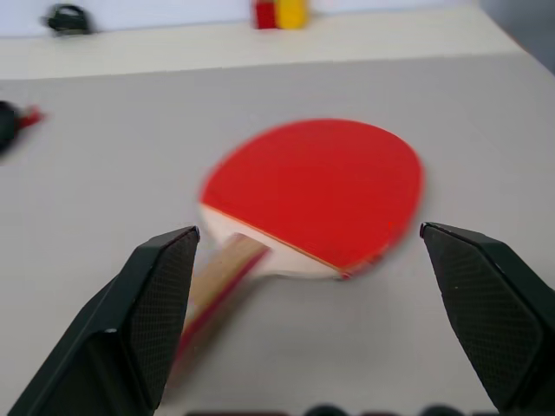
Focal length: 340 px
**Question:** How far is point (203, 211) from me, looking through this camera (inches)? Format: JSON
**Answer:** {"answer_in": 9.6}

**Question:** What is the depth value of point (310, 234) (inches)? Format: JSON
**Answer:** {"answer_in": 8.6}

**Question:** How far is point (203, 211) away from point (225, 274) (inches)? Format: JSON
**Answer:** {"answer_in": 2.5}

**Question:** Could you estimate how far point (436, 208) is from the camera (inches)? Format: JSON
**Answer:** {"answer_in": 8.9}

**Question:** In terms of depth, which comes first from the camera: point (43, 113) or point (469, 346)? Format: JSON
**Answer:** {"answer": "point (469, 346)"}

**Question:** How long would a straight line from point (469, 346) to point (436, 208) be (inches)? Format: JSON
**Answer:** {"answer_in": 6.3}

